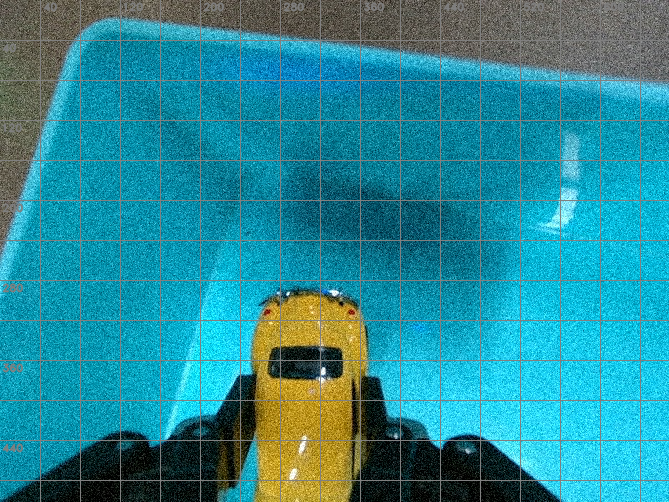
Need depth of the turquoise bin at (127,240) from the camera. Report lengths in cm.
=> 15.7
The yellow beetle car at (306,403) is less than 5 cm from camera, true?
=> no
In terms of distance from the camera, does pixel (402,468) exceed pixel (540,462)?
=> no
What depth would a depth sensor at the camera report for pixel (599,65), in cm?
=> 18.5
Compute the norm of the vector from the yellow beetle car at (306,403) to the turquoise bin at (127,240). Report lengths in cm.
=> 9.3
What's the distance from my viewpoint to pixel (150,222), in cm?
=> 16.7
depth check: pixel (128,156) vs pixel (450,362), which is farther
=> pixel (450,362)
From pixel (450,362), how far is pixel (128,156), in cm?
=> 15.8
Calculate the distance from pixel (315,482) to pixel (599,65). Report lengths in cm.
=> 21.3
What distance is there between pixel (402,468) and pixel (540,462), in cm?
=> 10.6
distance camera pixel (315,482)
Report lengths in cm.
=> 13.1
